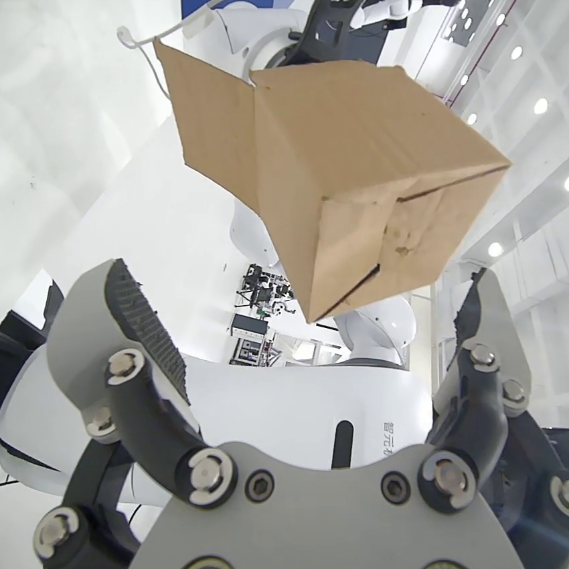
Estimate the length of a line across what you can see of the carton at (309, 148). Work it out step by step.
True size ≈ 12.1 cm
Edge pixels: (241, 201), (406, 74)
Apparent size = √((406 − 241)² + (201 − 74)²) = 208 px
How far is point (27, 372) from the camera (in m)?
0.43
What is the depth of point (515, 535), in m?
0.06
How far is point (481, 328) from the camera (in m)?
0.10
